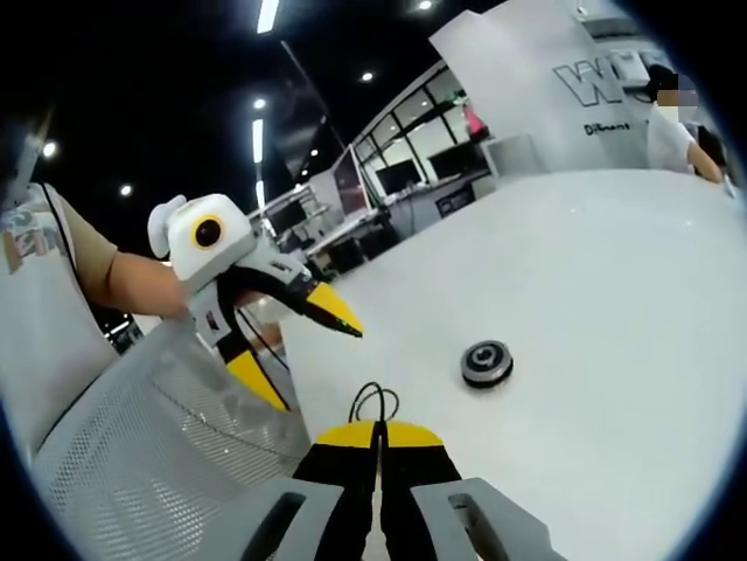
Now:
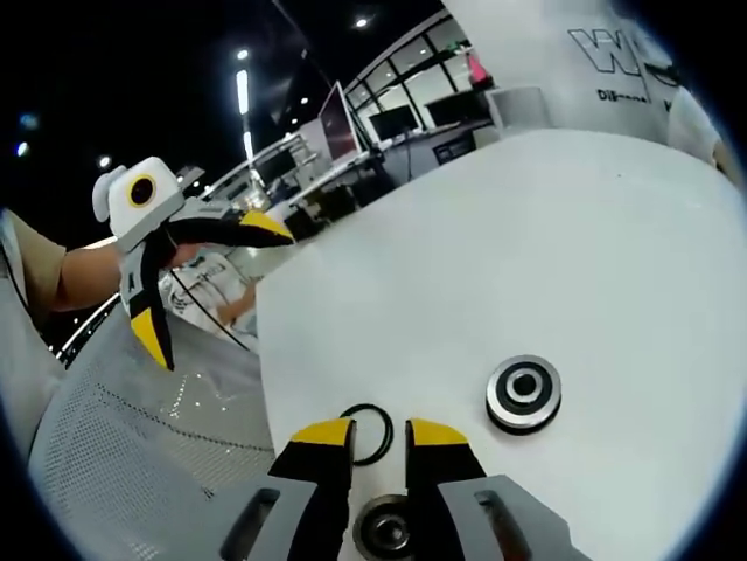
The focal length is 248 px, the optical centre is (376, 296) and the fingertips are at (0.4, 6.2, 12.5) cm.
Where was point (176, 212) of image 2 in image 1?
[245, 256]
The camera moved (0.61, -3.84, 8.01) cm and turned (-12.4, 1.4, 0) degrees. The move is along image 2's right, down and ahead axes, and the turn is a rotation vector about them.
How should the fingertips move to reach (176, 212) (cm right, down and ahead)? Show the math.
In image 1: (245, 256)
Lens distortion: too large to triangulate
Depth ≈ 16.3 cm
Right of the camera ≈ -18.5 cm
Down from the camera ≈ -7.8 cm
From the fingertips = (right, down, depth) − fingertips = (-18.5, -7.8, 16.3) − (0.4, 6.2, 12.5) = (-18.9, -14.0, 3.8) cm
Between the fingers? no
